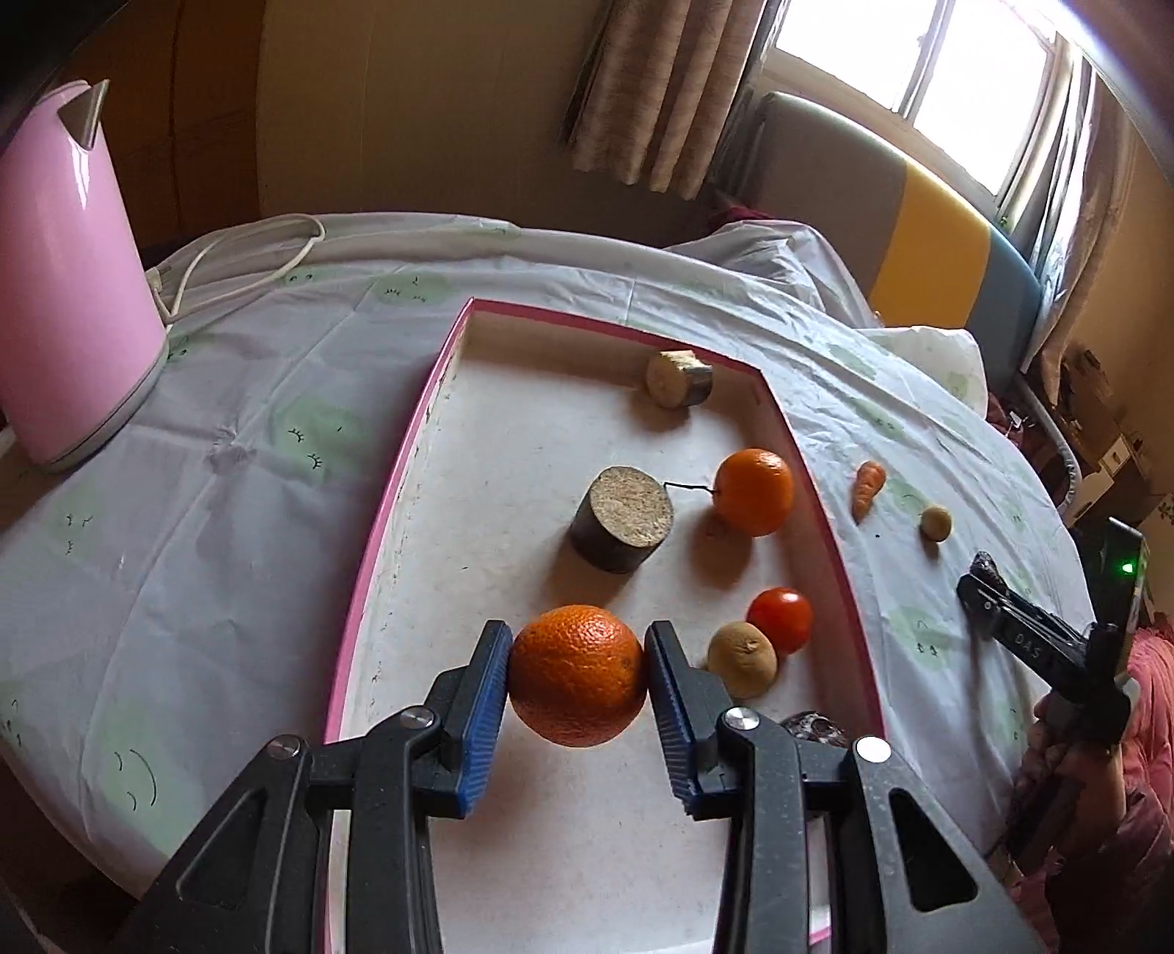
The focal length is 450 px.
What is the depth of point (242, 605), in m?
0.14
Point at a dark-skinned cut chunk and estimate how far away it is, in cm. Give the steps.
Position in the image: (622, 527)
Endpoints: (597, 568), (648, 475)
Apparent size = √((648 − 597)² + (568 − 475)²) = 106 px
Physical size ≈ 4.1 cm
Depth = focal length × physical size / apparent size = 450 × 4.1 / 106 = 17.4 cm
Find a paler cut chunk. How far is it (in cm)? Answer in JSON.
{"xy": [679, 379], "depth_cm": 23.4}
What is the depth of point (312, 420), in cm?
19.3
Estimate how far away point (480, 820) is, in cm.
11.3
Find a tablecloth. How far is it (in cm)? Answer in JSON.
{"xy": [243, 412], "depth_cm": 18.8}
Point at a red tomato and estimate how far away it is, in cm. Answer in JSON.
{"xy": [780, 618], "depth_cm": 15.8}
